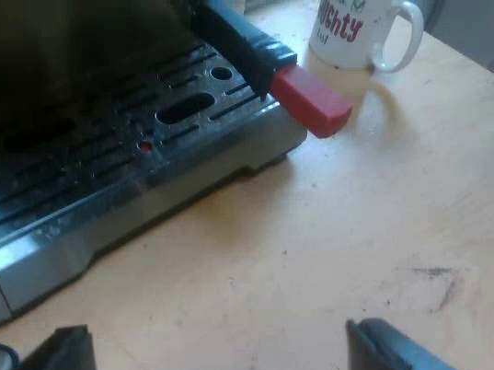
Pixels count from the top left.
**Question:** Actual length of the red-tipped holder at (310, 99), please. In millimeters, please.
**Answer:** 49 mm

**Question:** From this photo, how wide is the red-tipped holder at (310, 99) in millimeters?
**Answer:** 26 mm

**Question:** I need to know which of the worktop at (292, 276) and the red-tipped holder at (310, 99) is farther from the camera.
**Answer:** The worktop

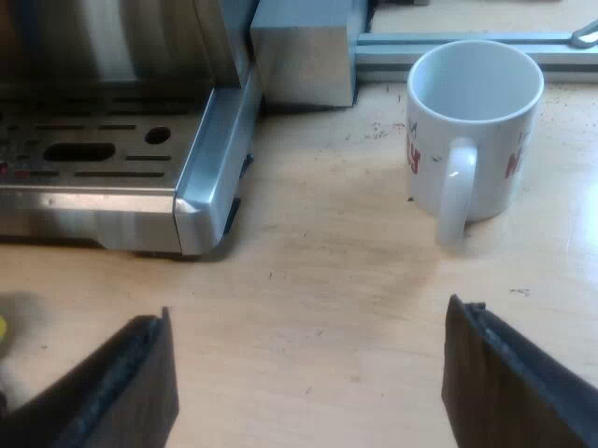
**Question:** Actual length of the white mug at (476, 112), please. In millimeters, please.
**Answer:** 121 mm

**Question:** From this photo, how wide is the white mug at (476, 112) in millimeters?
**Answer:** 75 mm

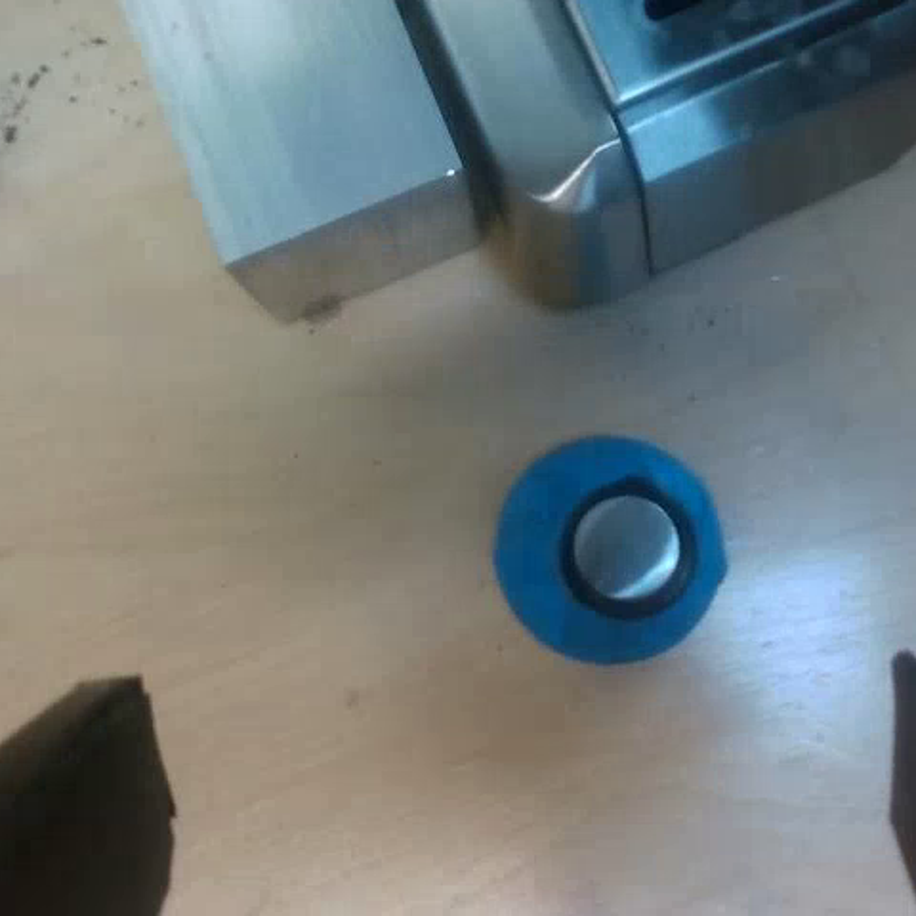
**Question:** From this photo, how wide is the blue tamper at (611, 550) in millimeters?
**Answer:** 50 mm

